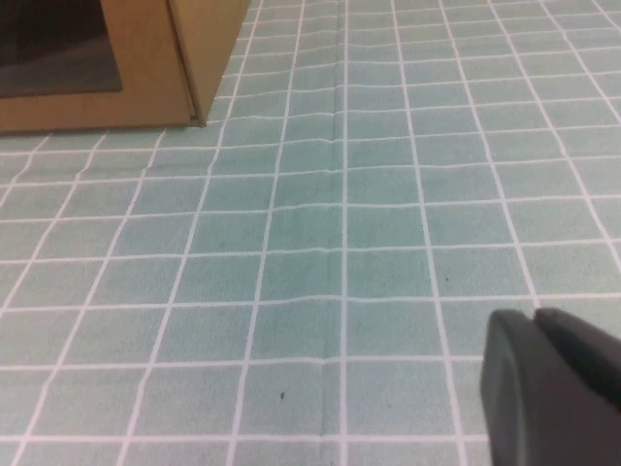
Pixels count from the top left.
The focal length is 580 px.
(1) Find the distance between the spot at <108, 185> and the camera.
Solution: ~41.1 cm
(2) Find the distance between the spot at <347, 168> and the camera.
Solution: ~39.6 cm
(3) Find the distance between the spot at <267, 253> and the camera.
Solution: ~34.1 cm
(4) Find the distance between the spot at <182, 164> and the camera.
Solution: ~42.2 cm
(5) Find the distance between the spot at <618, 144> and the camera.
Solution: ~38.5 cm
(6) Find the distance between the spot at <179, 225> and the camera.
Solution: ~36.9 cm
